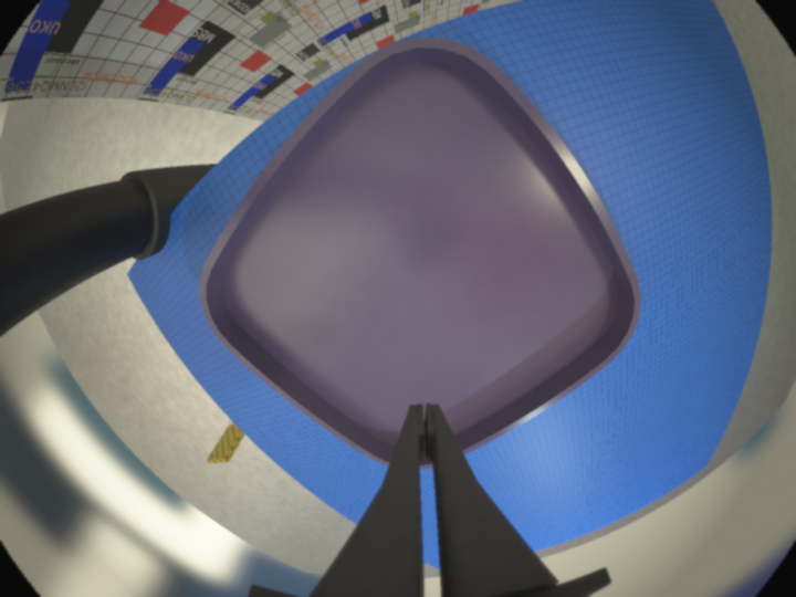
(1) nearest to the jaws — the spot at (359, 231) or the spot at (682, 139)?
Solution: The spot at (359, 231)
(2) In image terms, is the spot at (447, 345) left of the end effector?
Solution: No
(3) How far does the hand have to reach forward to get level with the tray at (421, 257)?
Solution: Roughly 4.2 in
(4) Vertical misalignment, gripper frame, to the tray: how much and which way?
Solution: Up: 1.8 in
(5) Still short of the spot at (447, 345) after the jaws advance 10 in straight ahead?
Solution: No
